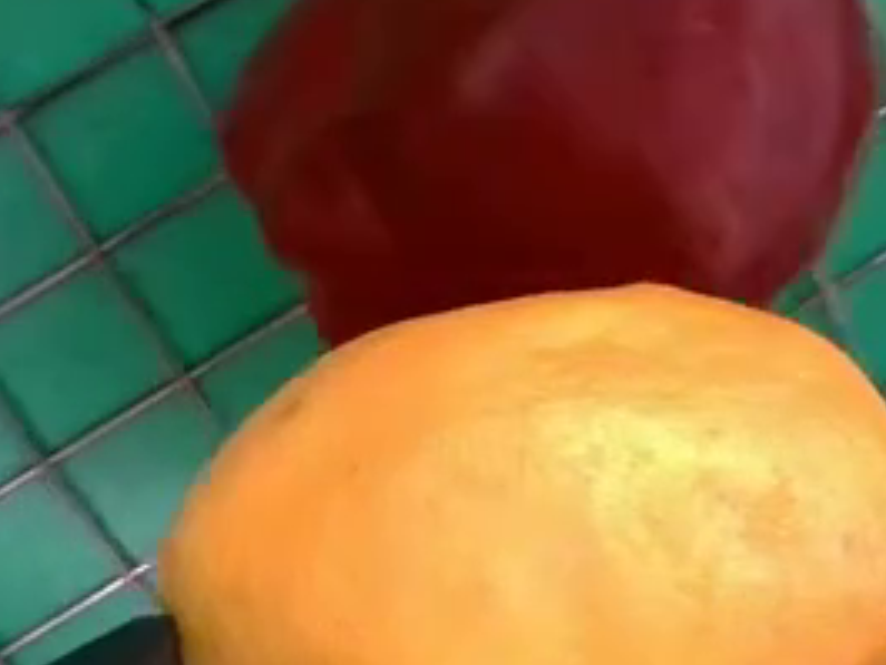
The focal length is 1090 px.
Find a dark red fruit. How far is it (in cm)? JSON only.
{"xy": [546, 98], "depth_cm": 12.8}
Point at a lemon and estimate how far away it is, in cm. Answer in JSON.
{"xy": [549, 553], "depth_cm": 9.5}
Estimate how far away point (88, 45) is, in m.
0.176
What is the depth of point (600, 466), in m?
0.096
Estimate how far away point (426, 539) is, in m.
0.096
